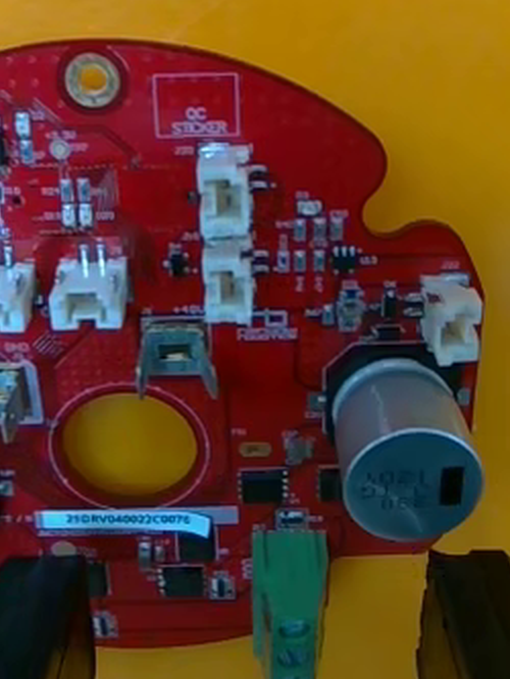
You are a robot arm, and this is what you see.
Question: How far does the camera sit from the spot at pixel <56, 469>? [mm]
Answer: ~112 mm

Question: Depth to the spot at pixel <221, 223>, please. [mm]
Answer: ~90 mm

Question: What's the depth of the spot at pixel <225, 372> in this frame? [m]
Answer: ~0.105 m

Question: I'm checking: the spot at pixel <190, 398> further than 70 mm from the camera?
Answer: yep

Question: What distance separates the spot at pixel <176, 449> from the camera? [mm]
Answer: ~116 mm

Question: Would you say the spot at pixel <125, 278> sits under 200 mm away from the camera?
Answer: yep

